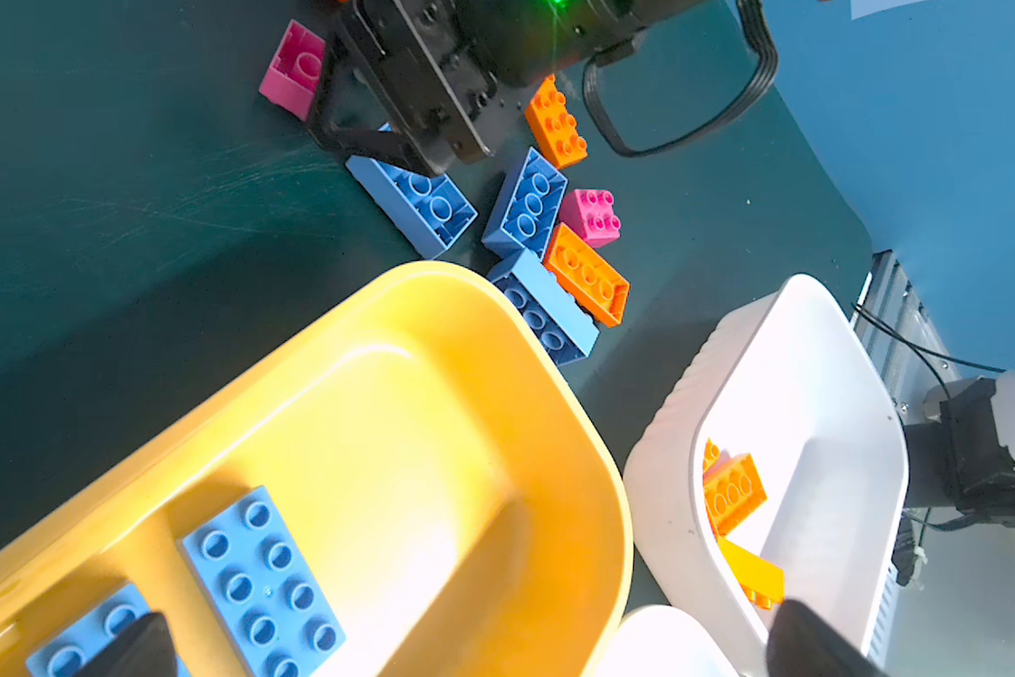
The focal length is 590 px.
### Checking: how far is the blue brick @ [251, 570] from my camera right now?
20.8 centimeters

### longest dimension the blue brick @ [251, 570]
6.1 centimeters

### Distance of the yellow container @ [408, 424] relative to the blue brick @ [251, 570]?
9.1 centimeters

